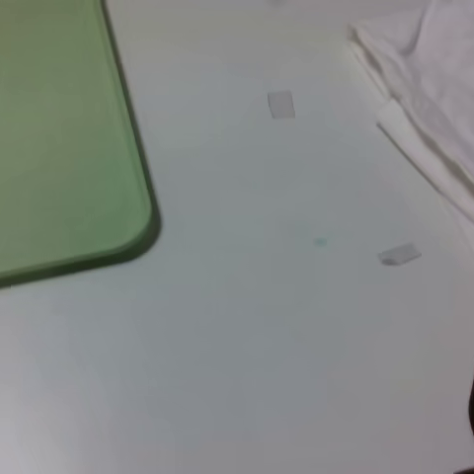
How far apart sideways are the gripper tips and the green tray at (17, 182), and in what direction (centimeters)?
left by 14

How far does the arm still need to advance before the fingertips are even with the green tray at (17, 182) (centimeters)? Just the number.
32

